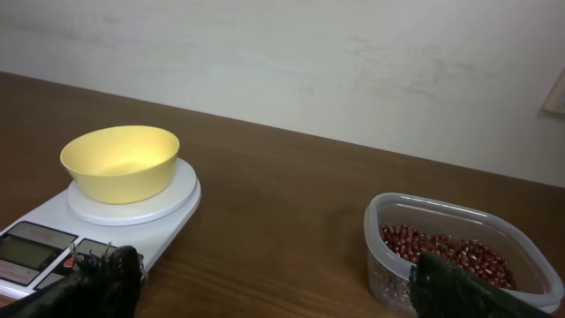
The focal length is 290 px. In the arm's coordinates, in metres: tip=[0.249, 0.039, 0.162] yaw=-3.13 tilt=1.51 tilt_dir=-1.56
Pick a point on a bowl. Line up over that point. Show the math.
Bowl: pixel (118, 159)
Where the gripper would land: below the picture
Error right in the picture ≈ -0.198 m
Error up in the picture ≈ 0.255 m
Picture right, in the arm's axes = (cos(yaw), sin(yaw)) = (cos(-3.13), sin(-3.13)) = (-1.000, -0.012)
Picture up, in the arm's axes = (-sin(yaw), cos(yaw)) = (0.012, -1.000)
Move = error right * picture right + error up * picture up = -0.198 * (-1.000, -0.012) + 0.255 * (0.012, -1.000) = (0.201, -0.253) m
Goal = tip + move = (0.249, 0.039) + (0.201, -0.253) = (0.450, -0.214) m
Distance to move = sqrt(0.201^2 + (-0.253)^2) = 0.323 m
Lined up before the move (within 0.02 m)? 0.323 >= 0.02, so no
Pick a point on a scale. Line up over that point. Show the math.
Scale: pixel (142, 224)
Where the gripper would land: below the picture
Error right in the picture ≈ -0.133 m
Error up in the picture ≈ 0.168 m
Picture right, in the arm's axes = (cos(yaw), sin(yaw)) = (cos(-3.13), sin(-3.13)) = (-1.000, -0.012)
Picture up, in the arm's axes = (-sin(yaw), cos(yaw)) = (0.012, -1.000)
Move = error right * picture right + error up * picture up = -0.133 * (-1.000, -0.012) + 0.168 * (0.012, -1.000) = (0.135, -0.166) m
Goal = tip + move = (0.249, 0.039) + (0.135, -0.166) = (0.384, -0.127) m
Distance to move = sqrt(0.135^2 + (-0.166)^2) = 0.214 m
Lined up before the move (within 0.02 m)? 0.214 >= 0.02, so no
